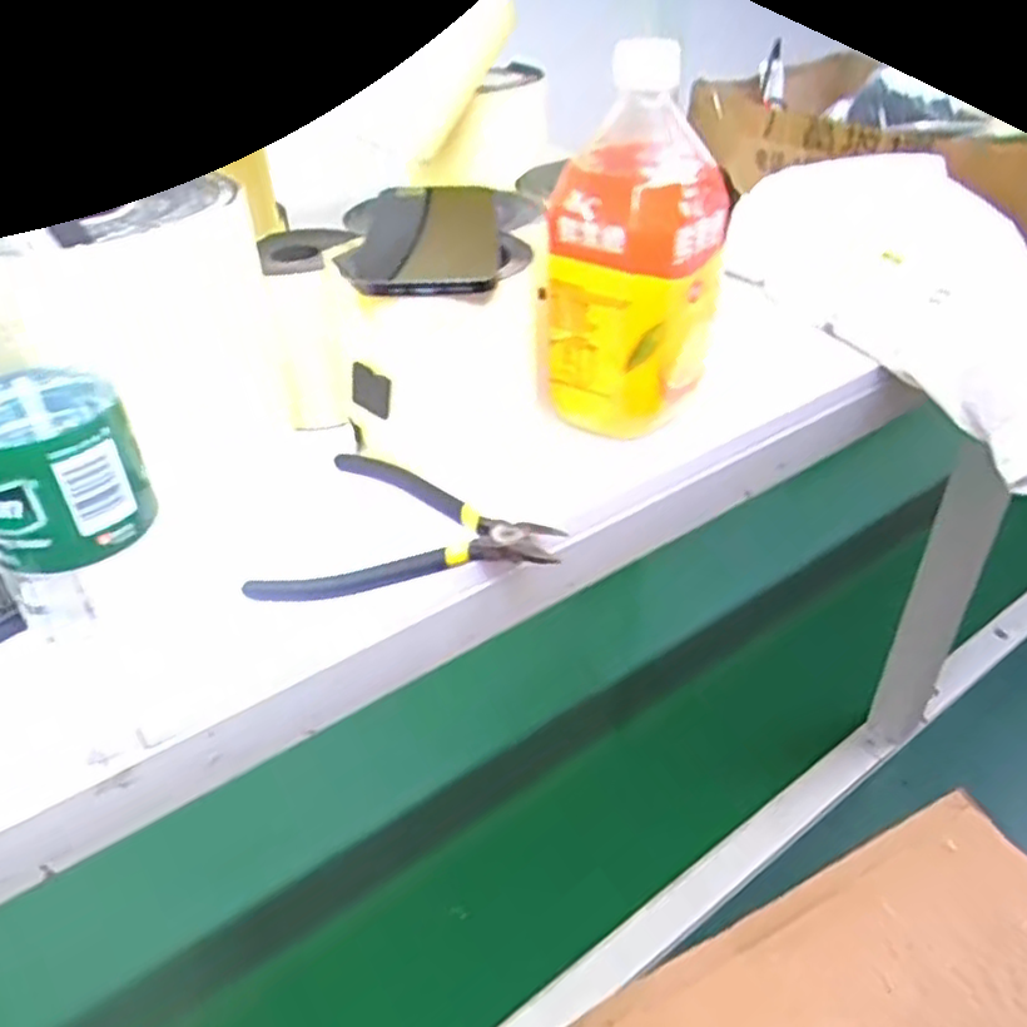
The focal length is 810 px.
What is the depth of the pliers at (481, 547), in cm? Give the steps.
Opposite edges: (243, 586), (567, 535)
Physical size parallel to the image plane ~ 16.9 cm
Size in the image = sqrt((567 - 243)**2 + (586 - 535)**2) = 328 px
Distance = focal length * physical size / size in the image = 810 * 16.9 / 328 = 41.7 cm
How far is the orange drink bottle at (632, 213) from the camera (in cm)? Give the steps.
Opposite edges: (658, 37), (609, 437)
Physical size parallel to the image plane ~ 22.4 cm
Size in the image = sqrt((658 - 609)**2 + (437 - 37)**2) = 403 px
Distance = focal length * physical size / size in the image = 810 * 22.4 / 403 = 45.0 cm
